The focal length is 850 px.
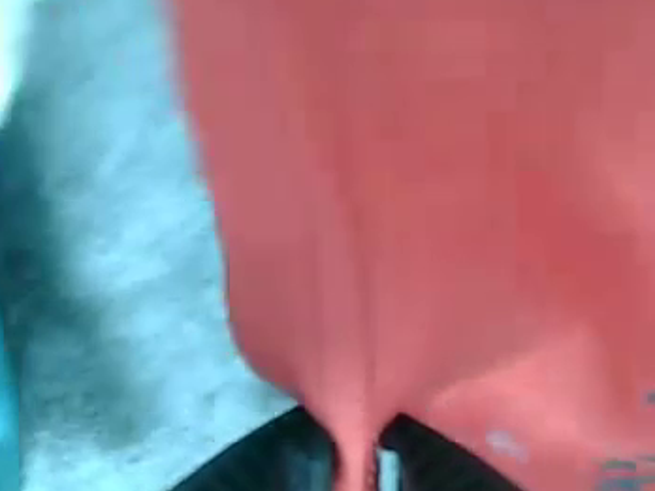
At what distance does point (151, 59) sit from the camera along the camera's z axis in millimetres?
126

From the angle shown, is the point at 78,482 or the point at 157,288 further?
the point at 78,482

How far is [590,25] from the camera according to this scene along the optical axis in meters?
0.13

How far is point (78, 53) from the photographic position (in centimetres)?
12.5

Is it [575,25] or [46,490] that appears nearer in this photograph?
[575,25]

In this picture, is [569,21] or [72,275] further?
[72,275]

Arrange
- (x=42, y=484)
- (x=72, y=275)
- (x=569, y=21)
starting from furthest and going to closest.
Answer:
(x=42, y=484)
(x=72, y=275)
(x=569, y=21)

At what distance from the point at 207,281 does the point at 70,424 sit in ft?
0.15

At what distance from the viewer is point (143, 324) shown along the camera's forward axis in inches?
6.12

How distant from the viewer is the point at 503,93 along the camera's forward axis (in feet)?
0.44

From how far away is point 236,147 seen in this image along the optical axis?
0.13 m

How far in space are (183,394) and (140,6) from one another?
76 mm

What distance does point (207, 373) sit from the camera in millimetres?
163

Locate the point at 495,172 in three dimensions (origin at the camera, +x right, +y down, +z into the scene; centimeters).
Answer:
(2.8, -1.2, 14.2)

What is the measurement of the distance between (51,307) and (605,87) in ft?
0.33

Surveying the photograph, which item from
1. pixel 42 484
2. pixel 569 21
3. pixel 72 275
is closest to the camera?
pixel 569 21

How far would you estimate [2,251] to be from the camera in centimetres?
14.6

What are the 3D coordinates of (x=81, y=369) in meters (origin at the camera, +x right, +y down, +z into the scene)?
(-0.046, 0.023, 0.162)

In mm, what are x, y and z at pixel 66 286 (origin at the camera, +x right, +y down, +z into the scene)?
(-45, 7, 151)

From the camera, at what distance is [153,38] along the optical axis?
0.12 metres

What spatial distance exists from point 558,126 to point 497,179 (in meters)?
0.01
